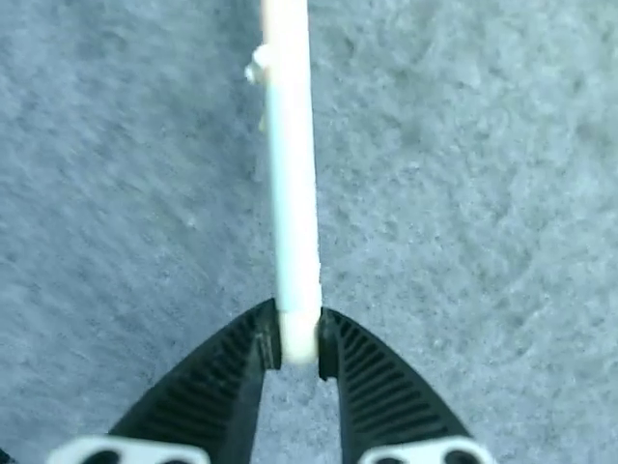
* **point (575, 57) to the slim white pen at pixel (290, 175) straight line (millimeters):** 138
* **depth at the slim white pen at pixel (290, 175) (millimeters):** 115
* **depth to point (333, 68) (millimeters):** 174
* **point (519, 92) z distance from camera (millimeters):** 178
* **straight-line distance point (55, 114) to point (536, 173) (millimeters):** 201
